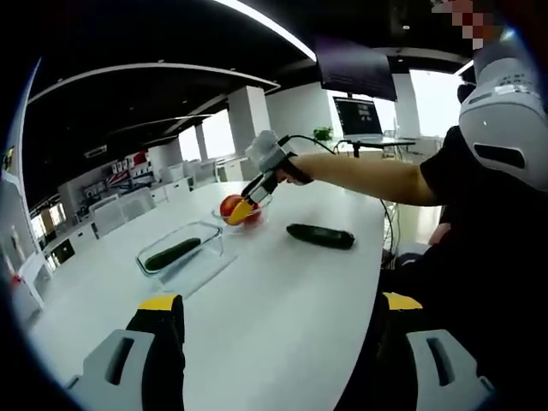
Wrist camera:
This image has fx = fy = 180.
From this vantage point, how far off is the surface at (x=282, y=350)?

16.3 cm

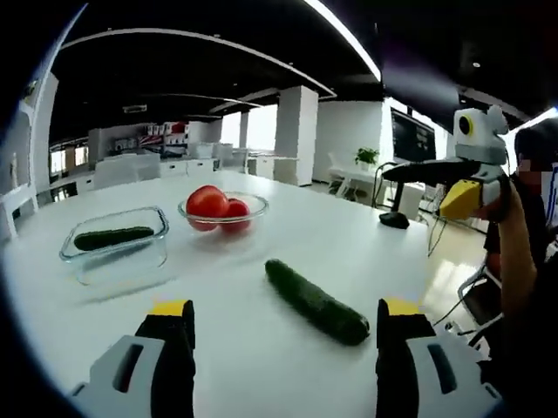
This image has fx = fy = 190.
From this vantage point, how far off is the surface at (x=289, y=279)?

19.9 cm

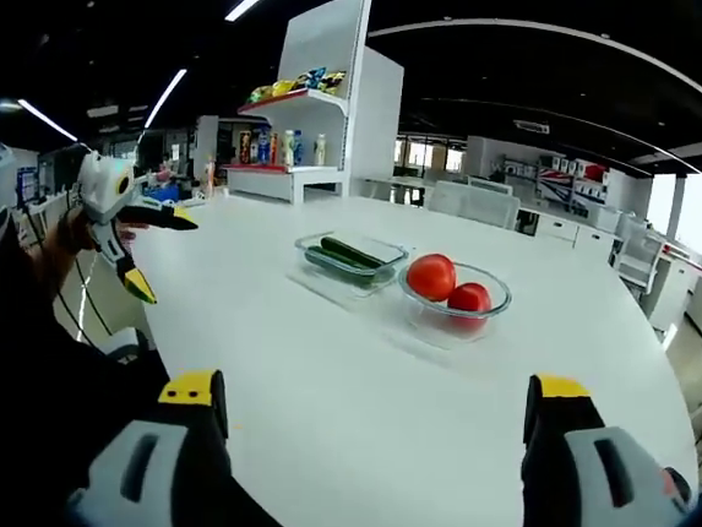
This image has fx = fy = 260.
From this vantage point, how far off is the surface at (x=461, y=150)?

612.1 cm

